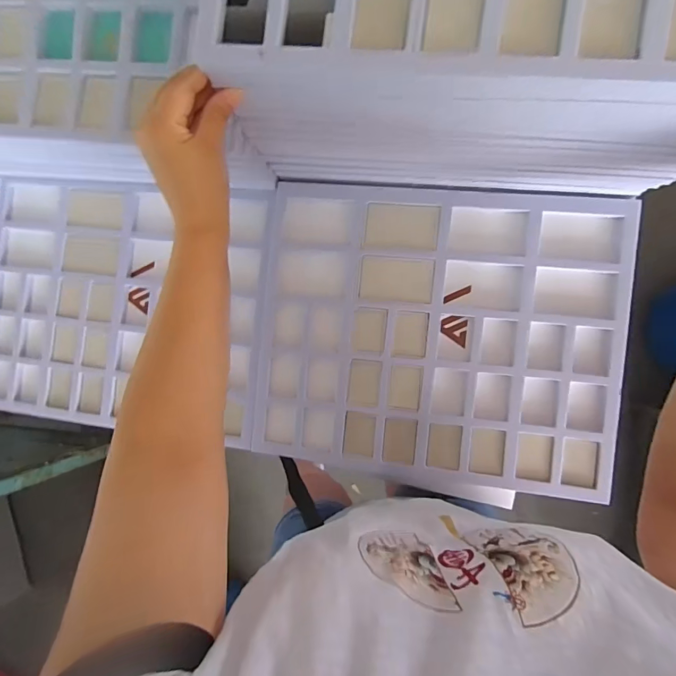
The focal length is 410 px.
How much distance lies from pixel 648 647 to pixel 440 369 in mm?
317

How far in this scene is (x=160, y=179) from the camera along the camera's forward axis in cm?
33.7

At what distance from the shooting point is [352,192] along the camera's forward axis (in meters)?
0.519

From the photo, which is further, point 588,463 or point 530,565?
point 588,463

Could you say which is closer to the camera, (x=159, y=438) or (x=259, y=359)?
(x=159, y=438)

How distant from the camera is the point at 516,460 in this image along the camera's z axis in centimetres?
48.9

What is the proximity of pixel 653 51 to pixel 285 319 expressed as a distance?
1.341 feet

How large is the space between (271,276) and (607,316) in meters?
0.405

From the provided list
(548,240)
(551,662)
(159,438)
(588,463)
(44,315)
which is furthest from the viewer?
(44,315)

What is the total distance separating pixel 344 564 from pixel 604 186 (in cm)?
46.5

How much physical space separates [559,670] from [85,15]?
0.636 meters

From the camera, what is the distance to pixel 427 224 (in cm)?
49.9

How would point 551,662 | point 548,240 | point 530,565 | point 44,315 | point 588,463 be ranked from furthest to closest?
point 44,315, point 548,240, point 588,463, point 530,565, point 551,662

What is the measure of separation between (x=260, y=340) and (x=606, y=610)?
421mm

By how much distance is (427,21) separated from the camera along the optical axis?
291mm

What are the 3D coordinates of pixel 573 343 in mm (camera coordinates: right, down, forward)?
(274, 6, 480)

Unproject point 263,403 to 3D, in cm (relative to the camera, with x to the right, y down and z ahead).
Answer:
(-9.6, 8.5, 53.6)

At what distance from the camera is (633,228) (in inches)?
18.54

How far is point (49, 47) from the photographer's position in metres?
0.423

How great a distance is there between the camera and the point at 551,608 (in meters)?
0.219

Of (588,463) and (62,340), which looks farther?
(62,340)

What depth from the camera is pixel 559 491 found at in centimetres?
47.8

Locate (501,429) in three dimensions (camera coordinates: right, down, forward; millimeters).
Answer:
(196, 109, 493)
